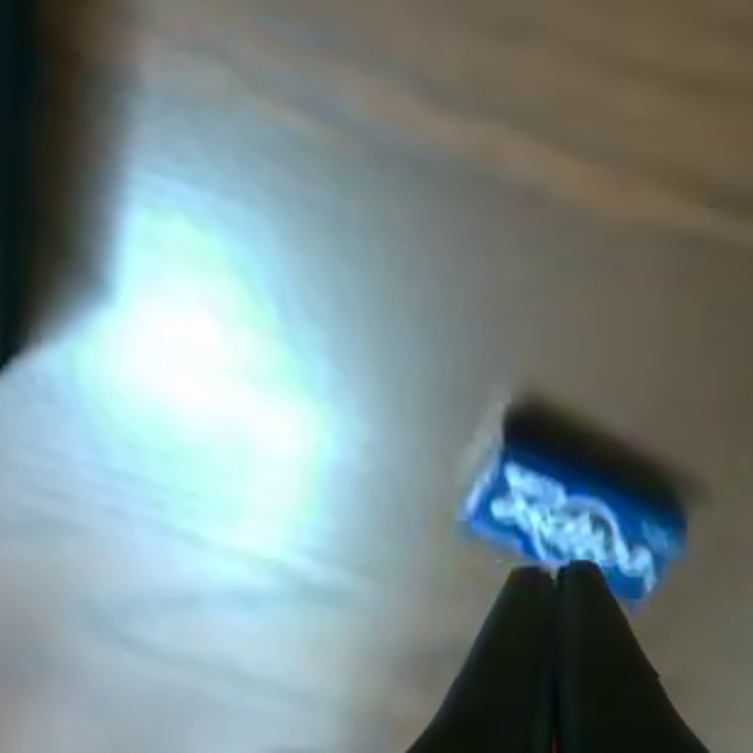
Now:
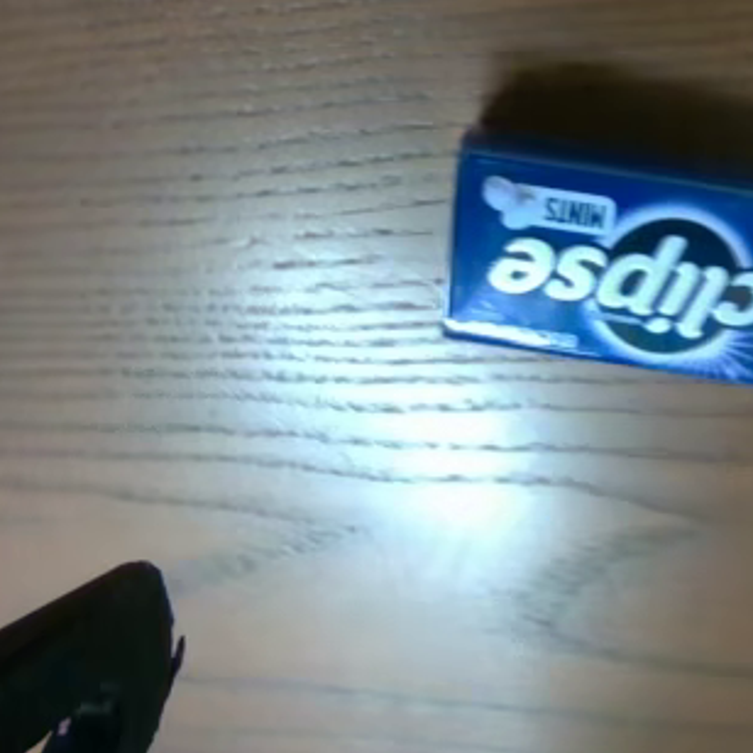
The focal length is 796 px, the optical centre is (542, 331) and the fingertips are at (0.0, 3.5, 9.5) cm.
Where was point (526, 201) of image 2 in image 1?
[523, 477]
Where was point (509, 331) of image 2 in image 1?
[491, 532]
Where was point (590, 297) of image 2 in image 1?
[536, 527]
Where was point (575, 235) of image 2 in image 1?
[540, 498]
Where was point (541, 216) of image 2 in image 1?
[528, 486]
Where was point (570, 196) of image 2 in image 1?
[544, 480]
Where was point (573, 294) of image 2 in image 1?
[528, 524]
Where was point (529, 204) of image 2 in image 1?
[524, 478]
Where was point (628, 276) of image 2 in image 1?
[558, 523]
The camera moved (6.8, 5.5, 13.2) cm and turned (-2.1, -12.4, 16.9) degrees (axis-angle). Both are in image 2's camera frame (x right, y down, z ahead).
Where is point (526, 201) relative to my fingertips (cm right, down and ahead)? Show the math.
In image 1: (523, 477)
Lens distortion: small
Without the rotation = (523, 477) rotated by (2.1, 12.4, -16.9) degrees = (735, 424)
Parallax in y = 424 - 201 = 223 px
Pixels from centre = 424 - 331 = 93 px
Depth = (focal length · move down - pixels from centre · move ahead) / parallax = (796 · 5.5 - 93 · 13.2) / 223 = (4378 - 1227.6) / 223 = 3150.4 / 223 = 14.1 cm
Right of the camera = (x - centre x) · depth / focal length = (526 - 542) · 14.1 / 796 = -0.3 cm
Down from the camera = (y - centre y) · depth / focal length = (201 - 331) · 14.1 / 796 = -2.3 cm
From the fingertips = (right, down, depth) - fingertips = (-0.3, -2.3, 14.1) - (0.0, 3.5, 9.5) = (-0.3, -5.8, 4.6) cm
Between the fingers? no
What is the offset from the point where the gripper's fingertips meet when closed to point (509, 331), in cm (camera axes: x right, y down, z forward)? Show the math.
In image 1: (491, 532)
Lens distortion: small
Without the rotation = (491, 532) rotated by (2.1, 12.4, -16.9) degrees = (719, 485)
Parallax in x = 719 - 509 = 210 px
Pixels from centre = 719 - 542 = 177 px
Depth = (focal length · move right - pixels from centre · move ahead) / parallax = (796 · 6.8 - 177 · 13.2) / 210 = (5412.8 - 2336.4) / 210 = 3076.4 / 210 = 14.6 cm
Right of the camera = (x - centre x) · depth / focal length = (509 - 542) · 14.6 / 796 = -0.6 cm
Down from the camera = (y - centre y) · depth / focal length = (331 - 331) · 14.6 / 796 = 0.0 cm
From the fingertips = (right, down, depth) - fingertips = (-0.6, 0.0, 14.6) - (0.0, 3.5, 9.5) = (-0.6, -3.5, 5.1) cm
Between the fingers? no
